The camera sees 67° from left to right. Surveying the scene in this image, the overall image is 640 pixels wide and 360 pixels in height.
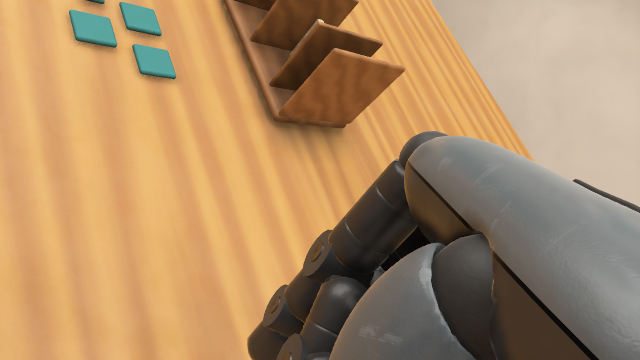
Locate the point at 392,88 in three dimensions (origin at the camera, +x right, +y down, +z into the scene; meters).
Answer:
(0.101, -0.127, 0.672)

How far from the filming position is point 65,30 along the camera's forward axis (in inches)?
14.69

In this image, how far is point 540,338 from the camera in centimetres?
6.5

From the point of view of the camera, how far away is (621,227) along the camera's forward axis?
0.233ft

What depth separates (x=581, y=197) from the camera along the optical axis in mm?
82

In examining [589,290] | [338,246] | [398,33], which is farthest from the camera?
[398,33]

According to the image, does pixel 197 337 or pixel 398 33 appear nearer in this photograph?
pixel 197 337

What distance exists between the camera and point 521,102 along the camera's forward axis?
5.893 feet

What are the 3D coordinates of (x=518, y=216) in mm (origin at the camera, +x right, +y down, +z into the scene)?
(33, 6, 81)

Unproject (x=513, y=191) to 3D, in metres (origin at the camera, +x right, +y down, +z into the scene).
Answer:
(0.035, 0.002, 0.088)

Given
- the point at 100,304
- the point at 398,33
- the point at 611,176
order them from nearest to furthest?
the point at 100,304
the point at 398,33
the point at 611,176

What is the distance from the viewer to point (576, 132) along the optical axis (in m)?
1.661

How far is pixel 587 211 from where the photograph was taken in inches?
2.98

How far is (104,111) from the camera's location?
0.354 metres

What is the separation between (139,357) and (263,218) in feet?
0.483

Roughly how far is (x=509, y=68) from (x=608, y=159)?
48.6 centimetres

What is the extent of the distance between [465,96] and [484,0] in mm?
1270

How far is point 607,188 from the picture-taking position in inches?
62.74

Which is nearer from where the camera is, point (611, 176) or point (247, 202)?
point (247, 202)

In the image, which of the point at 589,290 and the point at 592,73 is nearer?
the point at 589,290

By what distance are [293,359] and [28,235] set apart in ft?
0.699

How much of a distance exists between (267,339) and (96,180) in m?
0.211
